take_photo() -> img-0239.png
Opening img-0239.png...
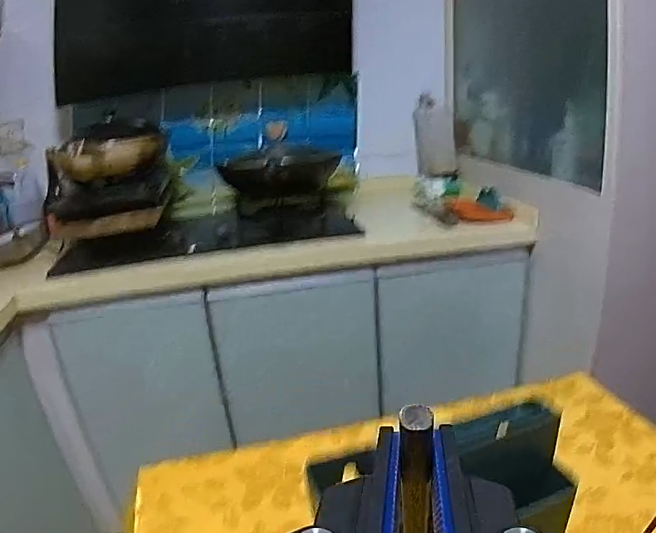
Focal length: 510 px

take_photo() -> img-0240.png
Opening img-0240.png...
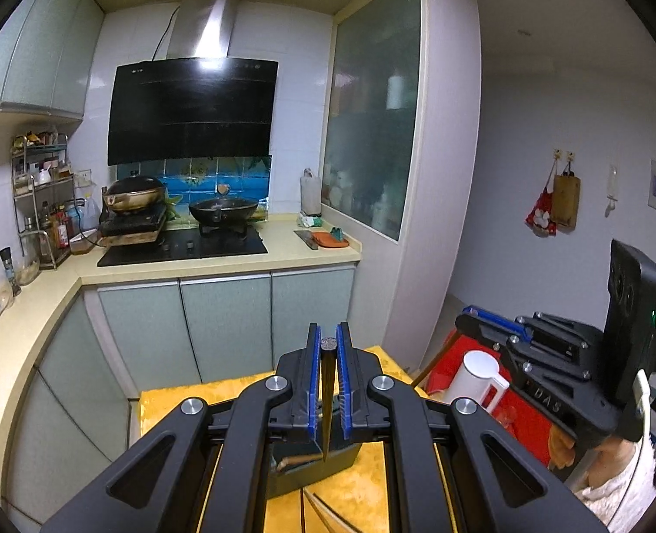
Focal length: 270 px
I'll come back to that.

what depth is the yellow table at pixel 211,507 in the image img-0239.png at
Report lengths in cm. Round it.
Maybe 52cm.

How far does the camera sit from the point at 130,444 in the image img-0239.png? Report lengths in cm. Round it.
Approximately 111cm.

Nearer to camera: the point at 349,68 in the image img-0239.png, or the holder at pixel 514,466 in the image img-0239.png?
The holder at pixel 514,466 in the image img-0239.png, it seems.

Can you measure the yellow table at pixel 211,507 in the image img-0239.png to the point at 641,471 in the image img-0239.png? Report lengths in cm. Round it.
~51cm

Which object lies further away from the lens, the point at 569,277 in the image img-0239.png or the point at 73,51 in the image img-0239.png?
Probably the point at 73,51 in the image img-0239.png.

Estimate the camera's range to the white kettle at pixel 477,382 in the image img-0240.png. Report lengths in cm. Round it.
Estimated at 68cm.

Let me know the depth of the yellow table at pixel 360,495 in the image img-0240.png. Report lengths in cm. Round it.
Around 34cm.

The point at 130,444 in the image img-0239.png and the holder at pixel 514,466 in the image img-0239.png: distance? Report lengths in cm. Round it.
Roughly 101cm in a straight line.

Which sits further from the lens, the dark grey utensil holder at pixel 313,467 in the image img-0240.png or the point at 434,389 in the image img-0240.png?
The more distant is the point at 434,389 in the image img-0240.png.

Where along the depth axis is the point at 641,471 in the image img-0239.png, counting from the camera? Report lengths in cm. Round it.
About 49cm from the camera.

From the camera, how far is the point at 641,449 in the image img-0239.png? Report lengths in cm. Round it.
Estimated at 52cm.

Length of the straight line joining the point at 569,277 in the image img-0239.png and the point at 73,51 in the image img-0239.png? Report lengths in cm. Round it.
It comes to 139cm.

